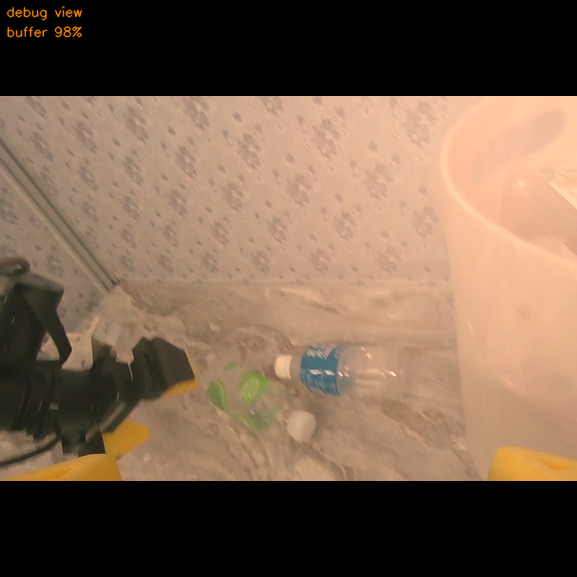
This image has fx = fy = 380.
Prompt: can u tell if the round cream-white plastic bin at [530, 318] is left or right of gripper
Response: Horizontally, the round cream-white plastic bin at [530, 318] is offset from the gripper to the right.

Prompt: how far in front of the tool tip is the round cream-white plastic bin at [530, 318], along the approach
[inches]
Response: Depth-wise, along the approach, the round cream-white plastic bin at [530, 318] lies in front of the fingers by 3 inches.

